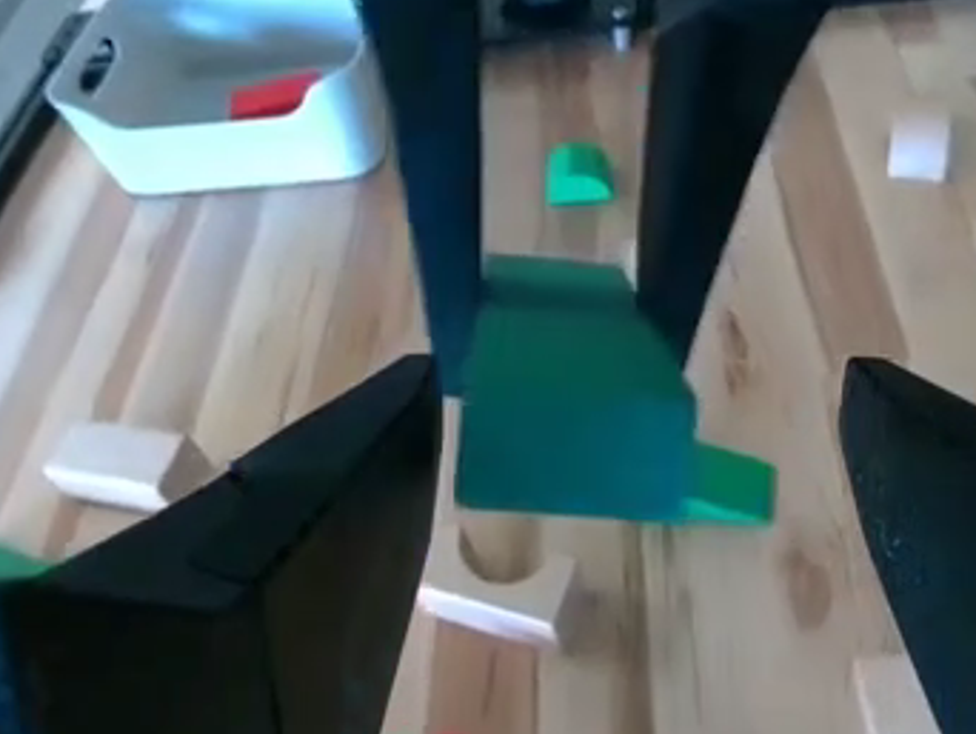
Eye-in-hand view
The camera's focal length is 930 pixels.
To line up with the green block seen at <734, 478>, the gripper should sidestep right.
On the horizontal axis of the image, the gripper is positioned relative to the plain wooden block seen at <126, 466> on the right.
